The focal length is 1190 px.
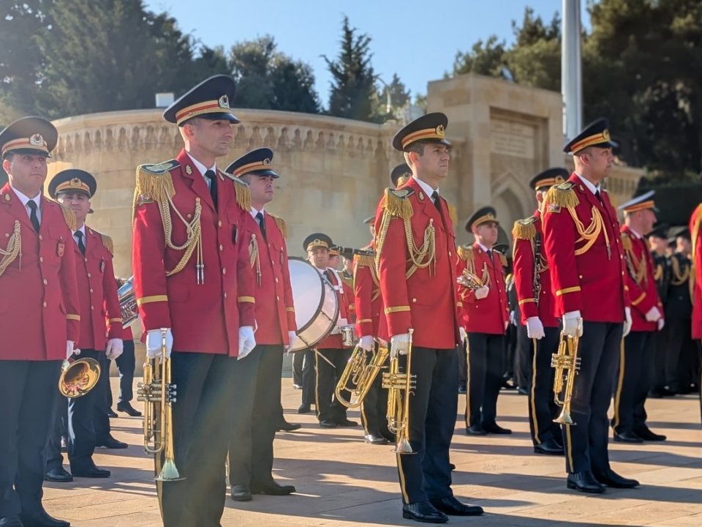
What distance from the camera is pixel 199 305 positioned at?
17.9 feet

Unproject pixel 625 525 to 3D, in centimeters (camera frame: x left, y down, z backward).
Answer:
(-146, 139, -630)

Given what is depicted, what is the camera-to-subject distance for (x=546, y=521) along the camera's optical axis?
6.45 m

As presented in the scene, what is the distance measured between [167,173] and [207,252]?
16.3 inches

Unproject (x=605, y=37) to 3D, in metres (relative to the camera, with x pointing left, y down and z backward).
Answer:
(-9.81, -8.69, -45.69)

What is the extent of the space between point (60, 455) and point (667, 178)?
138 ft

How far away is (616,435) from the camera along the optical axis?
34.9ft

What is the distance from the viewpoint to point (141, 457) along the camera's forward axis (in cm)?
969

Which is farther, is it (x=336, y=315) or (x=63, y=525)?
(x=336, y=315)

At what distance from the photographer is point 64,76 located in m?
42.5

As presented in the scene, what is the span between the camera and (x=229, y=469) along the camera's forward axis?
7290 millimetres

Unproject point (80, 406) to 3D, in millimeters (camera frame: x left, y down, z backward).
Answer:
(2000, 1058, -8863)

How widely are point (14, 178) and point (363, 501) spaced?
2791 millimetres

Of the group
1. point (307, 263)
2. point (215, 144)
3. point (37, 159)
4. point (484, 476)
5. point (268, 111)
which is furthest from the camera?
point (268, 111)

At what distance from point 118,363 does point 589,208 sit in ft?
24.5

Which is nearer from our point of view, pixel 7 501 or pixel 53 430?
pixel 7 501

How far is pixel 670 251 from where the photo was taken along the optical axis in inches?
659

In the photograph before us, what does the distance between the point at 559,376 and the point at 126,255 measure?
17.5 meters

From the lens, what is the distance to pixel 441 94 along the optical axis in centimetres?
2615

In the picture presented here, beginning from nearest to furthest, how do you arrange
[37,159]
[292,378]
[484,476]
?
[37,159] → [484,476] → [292,378]

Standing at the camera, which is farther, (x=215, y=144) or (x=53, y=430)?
(x=53, y=430)

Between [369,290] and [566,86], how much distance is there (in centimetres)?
1872

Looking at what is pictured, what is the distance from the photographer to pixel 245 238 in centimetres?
580
